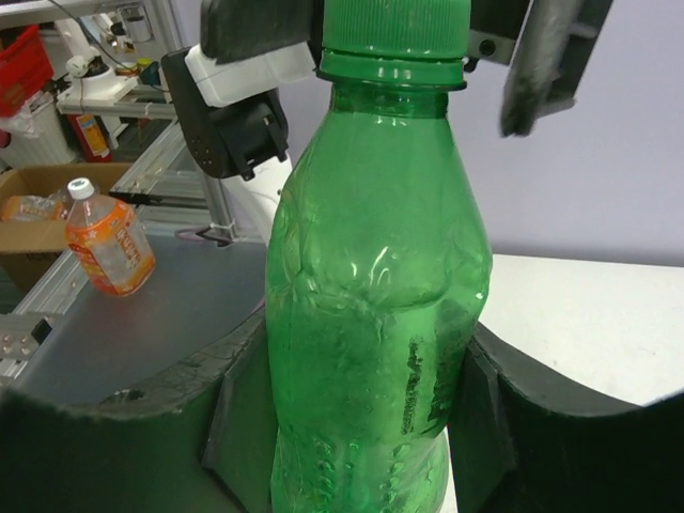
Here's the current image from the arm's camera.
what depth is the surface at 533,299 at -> 75.2 cm.
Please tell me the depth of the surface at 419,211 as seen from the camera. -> 9.5 cm.
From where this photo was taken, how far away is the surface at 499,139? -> 69.6 cm.
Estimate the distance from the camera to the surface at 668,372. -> 63.7 cm.
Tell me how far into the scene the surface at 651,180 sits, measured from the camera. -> 69.4 cm.
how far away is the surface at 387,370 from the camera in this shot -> 10.2 cm.
